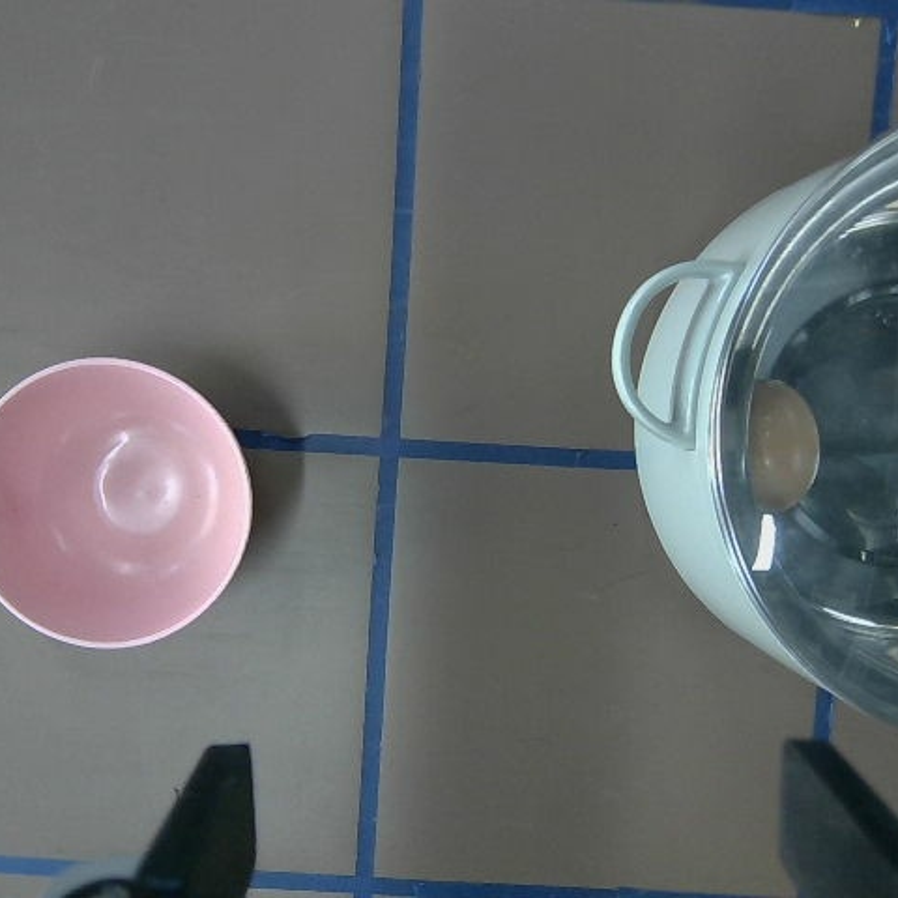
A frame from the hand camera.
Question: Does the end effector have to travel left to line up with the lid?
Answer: no

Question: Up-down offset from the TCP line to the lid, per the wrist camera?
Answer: 3.1 cm up

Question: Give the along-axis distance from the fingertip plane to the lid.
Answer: 26.1 cm

